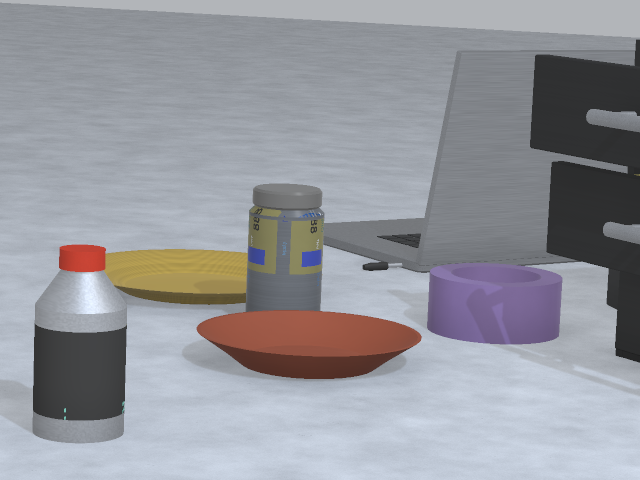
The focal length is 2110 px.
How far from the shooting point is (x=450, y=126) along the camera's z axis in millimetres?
1989

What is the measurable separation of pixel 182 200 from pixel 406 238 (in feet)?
1.272

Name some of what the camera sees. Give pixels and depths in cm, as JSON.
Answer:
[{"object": "jar", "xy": [285, 248], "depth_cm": 172.8}]

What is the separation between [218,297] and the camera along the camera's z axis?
1823 millimetres

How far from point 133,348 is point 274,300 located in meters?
0.143

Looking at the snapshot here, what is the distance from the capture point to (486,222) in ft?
6.755

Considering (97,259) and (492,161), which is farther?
(492,161)

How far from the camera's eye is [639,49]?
165.6cm

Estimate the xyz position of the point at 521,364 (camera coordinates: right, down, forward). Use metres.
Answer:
(0.158, 0.097, 1.651)

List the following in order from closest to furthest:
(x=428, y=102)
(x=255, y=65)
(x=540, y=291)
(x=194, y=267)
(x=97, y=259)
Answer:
1. (x=97, y=259)
2. (x=540, y=291)
3. (x=194, y=267)
4. (x=428, y=102)
5. (x=255, y=65)

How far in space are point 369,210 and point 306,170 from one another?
0.351 meters

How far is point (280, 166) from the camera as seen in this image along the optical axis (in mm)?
2811

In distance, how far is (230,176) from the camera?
8.824 ft

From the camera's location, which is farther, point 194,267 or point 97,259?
point 194,267

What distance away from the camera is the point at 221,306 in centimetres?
183.3

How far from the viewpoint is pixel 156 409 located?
145.7 centimetres

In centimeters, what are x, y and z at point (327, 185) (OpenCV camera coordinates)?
(0.9, -6.8, 264.3)

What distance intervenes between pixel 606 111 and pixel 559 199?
146 millimetres
